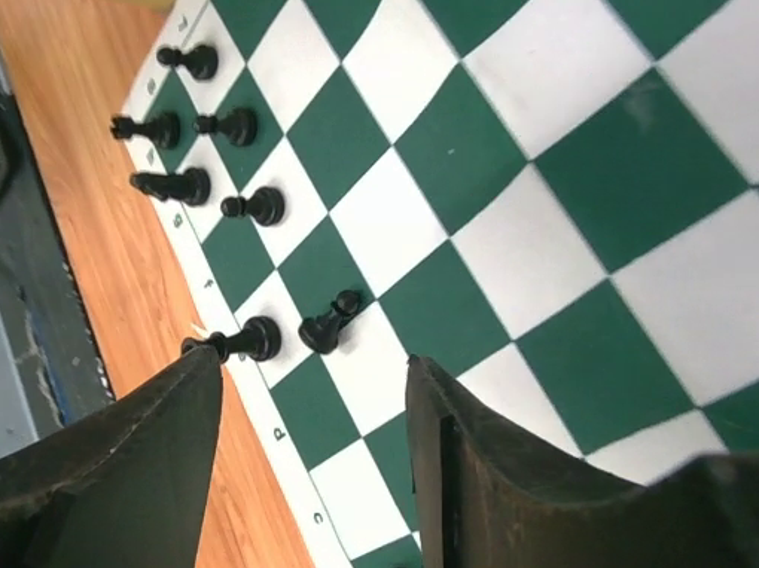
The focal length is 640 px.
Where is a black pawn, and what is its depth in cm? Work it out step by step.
Position in the image: (322, 327)
Edge pixels: (306, 344), (361, 302)
Size in the image = √((361 − 306)² + (344 − 302)²) = 69 px
Actual size ≈ 2.6 cm
Distance from the camera = focal length × actual size / size in the image = 640 × 2.6 / 69 = 24.1 cm
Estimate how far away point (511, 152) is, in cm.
18.0
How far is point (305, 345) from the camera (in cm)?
25.0
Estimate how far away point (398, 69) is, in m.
0.20
